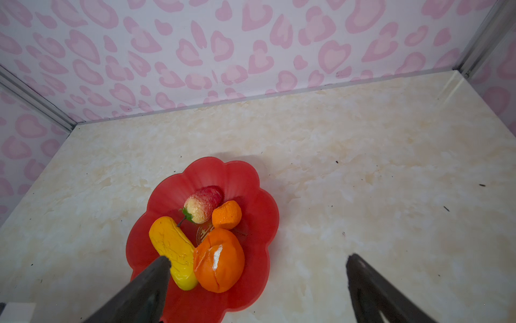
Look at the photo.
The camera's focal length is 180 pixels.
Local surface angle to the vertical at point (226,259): 50°
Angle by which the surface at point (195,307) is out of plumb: 49°
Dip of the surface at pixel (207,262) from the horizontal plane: 16°
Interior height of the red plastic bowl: 3.9 centimetres
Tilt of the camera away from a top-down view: 35°
